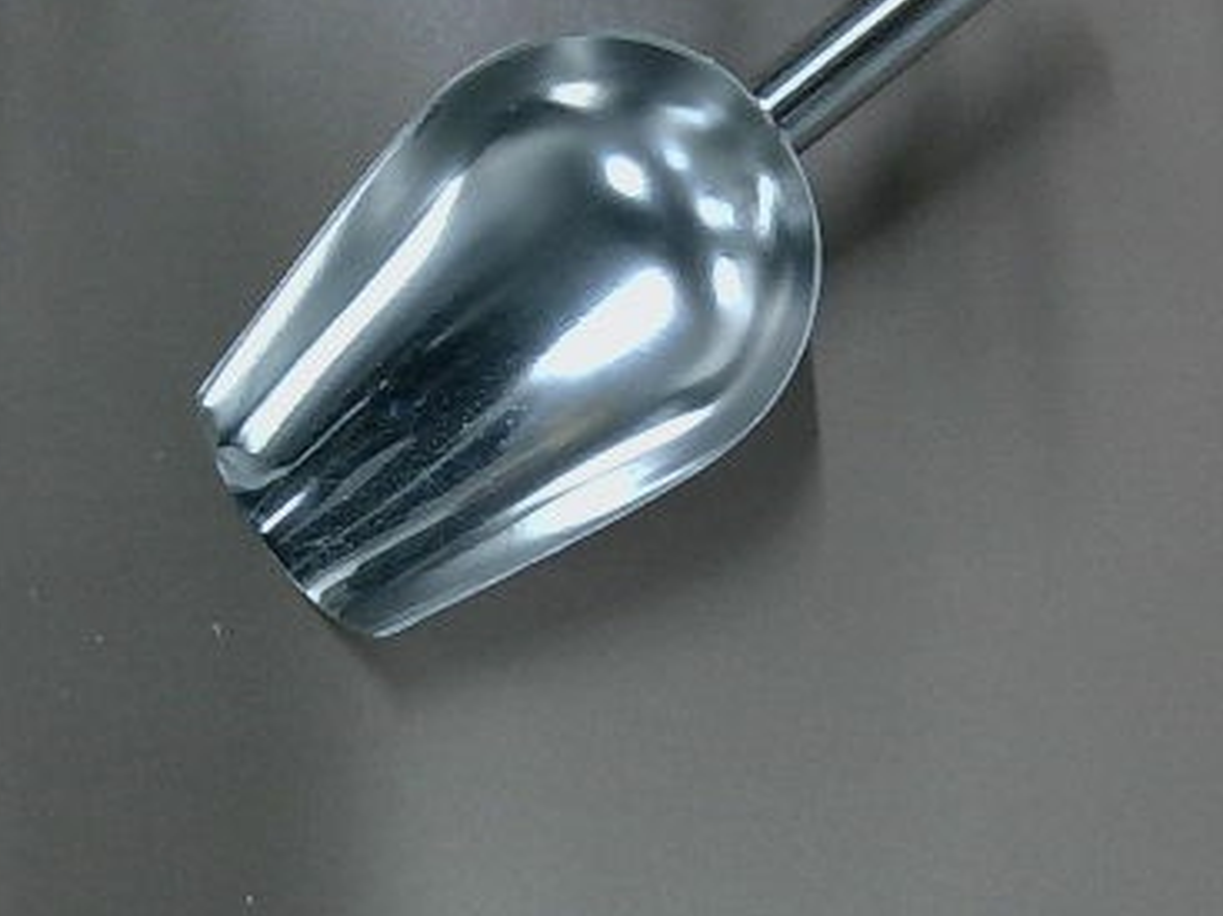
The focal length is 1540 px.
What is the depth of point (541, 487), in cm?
33.4
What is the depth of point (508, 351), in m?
0.331
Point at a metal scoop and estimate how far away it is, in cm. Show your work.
Location: (524, 324)
Edge pixels: (614, 36), (805, 353)
Span in the image = √((805 − 614)² + (353 − 36)²) = 370 px
Real span ≈ 7.6 cm
Depth = focal length × real span / span in the image = 1540 × 7.6 / 370 = 31.6 cm
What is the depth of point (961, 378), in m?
0.352
